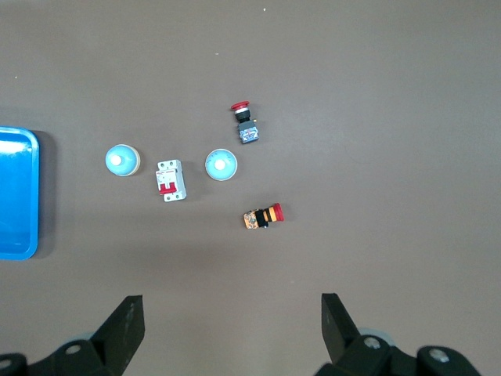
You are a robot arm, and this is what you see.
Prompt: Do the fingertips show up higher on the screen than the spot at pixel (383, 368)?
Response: yes

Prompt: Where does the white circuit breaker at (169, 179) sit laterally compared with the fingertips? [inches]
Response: 5.4 inches to the left

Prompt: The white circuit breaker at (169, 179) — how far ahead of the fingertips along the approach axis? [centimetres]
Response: 40.2 centimetres

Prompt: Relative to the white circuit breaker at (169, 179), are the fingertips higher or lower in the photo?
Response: lower

